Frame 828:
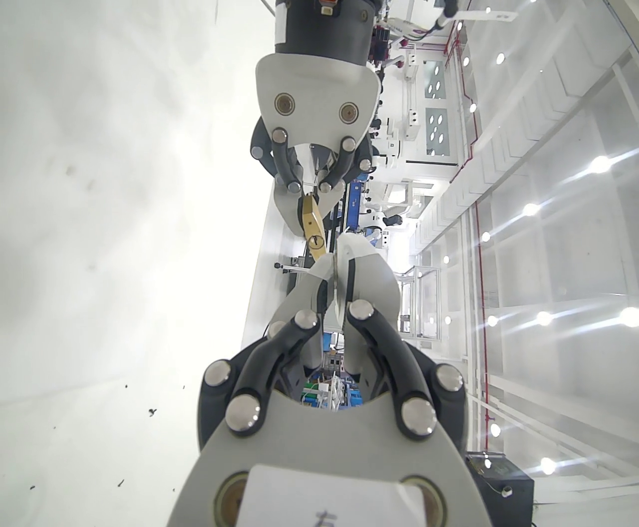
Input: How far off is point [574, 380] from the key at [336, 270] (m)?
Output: approx. 4.20 m
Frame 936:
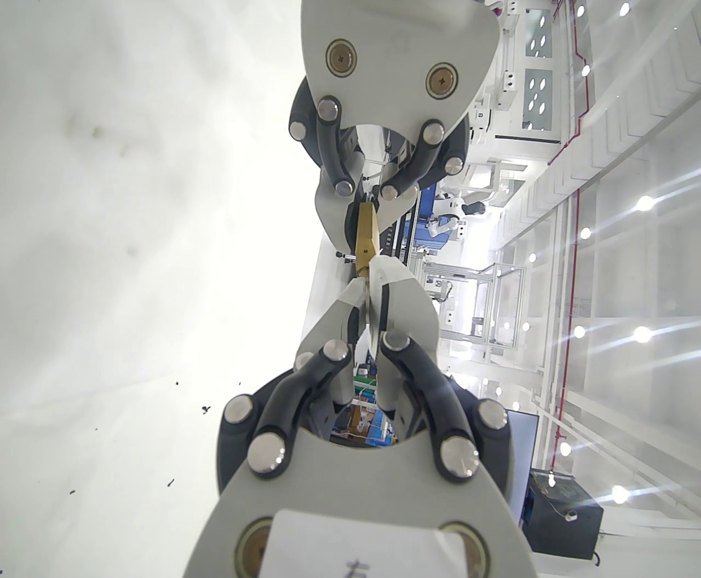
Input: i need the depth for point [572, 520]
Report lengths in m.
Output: approx. 2.04 m
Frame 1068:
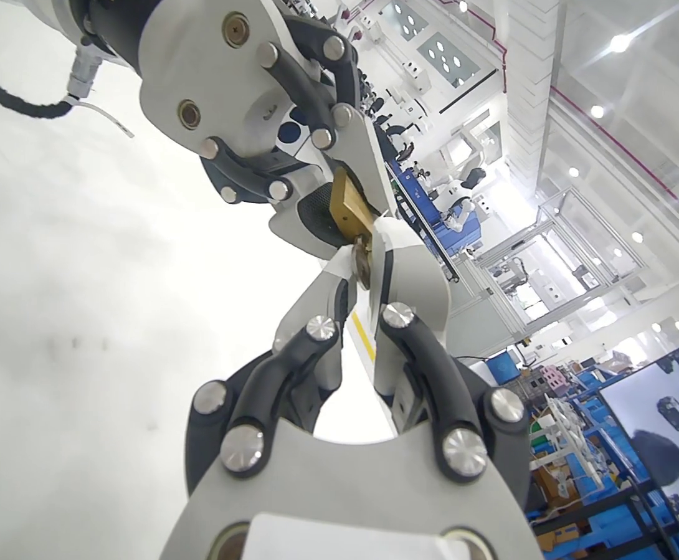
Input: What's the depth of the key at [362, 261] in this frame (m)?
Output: approx. 0.12 m
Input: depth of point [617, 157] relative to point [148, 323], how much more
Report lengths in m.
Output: approx. 3.40 m
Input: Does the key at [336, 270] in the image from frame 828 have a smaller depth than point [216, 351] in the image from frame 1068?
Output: yes
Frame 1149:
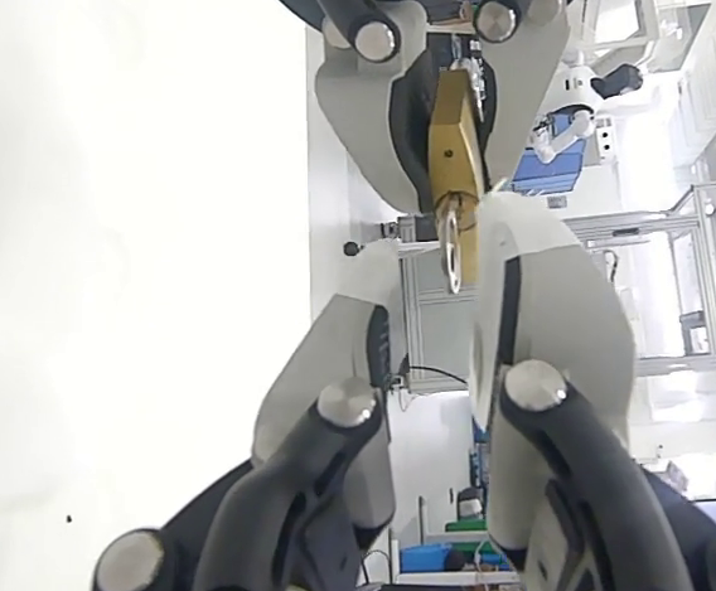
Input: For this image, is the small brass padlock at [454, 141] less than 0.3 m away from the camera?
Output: yes
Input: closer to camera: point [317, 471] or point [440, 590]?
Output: point [317, 471]
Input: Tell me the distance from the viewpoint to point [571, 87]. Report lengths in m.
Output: approx. 3.42 m
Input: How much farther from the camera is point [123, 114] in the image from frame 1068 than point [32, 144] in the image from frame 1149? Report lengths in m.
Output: 0.08 m
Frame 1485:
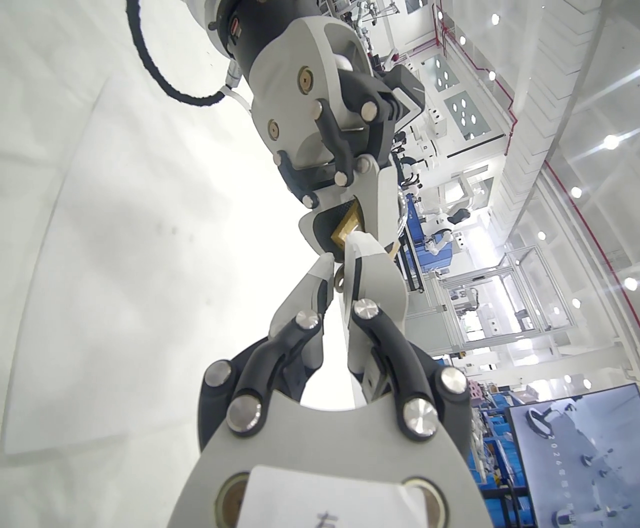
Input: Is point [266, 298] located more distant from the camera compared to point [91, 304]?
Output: yes
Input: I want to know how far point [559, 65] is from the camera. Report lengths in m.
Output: approx. 2.84 m
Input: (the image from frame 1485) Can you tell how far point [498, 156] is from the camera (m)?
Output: approx. 5.31 m
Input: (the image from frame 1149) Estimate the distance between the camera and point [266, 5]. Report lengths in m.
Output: approx. 0.46 m
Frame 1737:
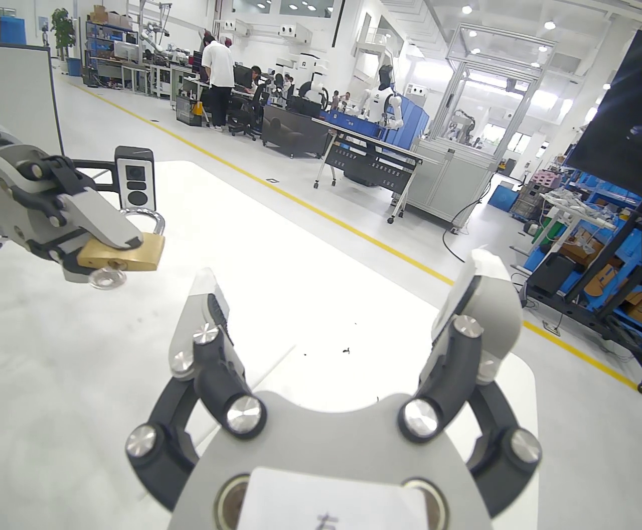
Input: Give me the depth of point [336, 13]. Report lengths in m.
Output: approx. 4.93 m
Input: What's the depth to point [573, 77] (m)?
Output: approx. 3.73 m
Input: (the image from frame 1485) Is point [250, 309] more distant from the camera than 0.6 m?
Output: no
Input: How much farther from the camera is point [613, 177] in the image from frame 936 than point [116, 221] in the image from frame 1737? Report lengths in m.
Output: 3.50 m
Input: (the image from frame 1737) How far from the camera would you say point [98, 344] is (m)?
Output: approx. 0.24 m
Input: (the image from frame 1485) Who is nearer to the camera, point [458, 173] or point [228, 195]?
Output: point [228, 195]
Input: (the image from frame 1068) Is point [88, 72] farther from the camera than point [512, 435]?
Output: yes
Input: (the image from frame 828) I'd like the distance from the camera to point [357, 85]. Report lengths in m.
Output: approx. 0.13 m
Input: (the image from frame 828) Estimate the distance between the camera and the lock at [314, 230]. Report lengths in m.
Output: approx. 0.16 m
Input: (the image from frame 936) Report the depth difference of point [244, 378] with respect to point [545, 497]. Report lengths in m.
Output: approx. -1.82 m
